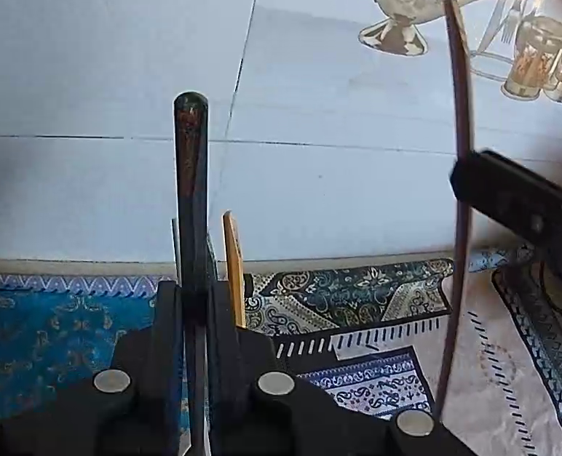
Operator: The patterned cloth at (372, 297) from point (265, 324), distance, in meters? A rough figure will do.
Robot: 0.13
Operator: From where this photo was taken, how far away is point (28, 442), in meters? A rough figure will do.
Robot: 0.06
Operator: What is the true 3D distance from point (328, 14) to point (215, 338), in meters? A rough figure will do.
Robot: 0.22
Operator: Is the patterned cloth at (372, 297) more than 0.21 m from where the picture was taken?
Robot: Yep.
